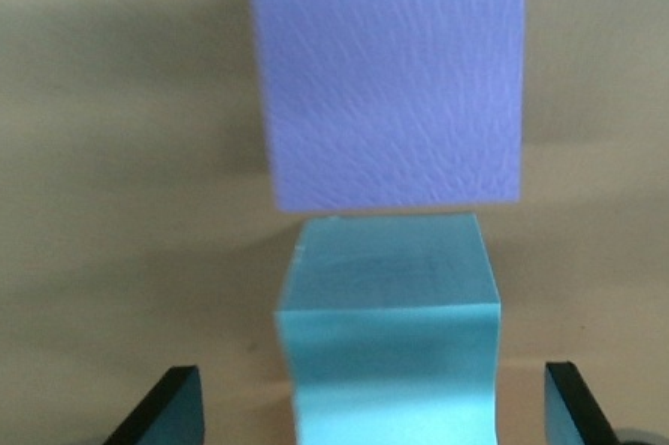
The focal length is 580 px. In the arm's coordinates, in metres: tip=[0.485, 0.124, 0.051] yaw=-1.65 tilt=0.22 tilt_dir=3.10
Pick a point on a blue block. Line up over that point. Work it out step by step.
Blue block: at (390, 348)
Spot straight below the gripper: (374, 375)
Offset right in the image: about 0.005 m
Offset up in the image: about 0.012 m
Image right, in the arm's axes = (cos(yaw), sin(yaw)) = (cos(-1.65), sin(-1.65)) = (-0.079, -0.997)
Image up, in the arm's axes = (-sin(yaw), cos(yaw)) = (0.997, -0.079)
Move = offset right * image right + offset up * image up = 0.005 * (-0.079, -0.997) + 0.012 * (0.997, -0.079) = (0.012, -0.006) m
Target = tip + move = (0.485, 0.124) + (0.012, -0.006) = (0.497, 0.118) m
Length of the move = sqrt(0.012^2 + (-0.006)^2) = 0.013 m
Already lined up (within 0.02 m)? 0.013 < 0.02, so yes
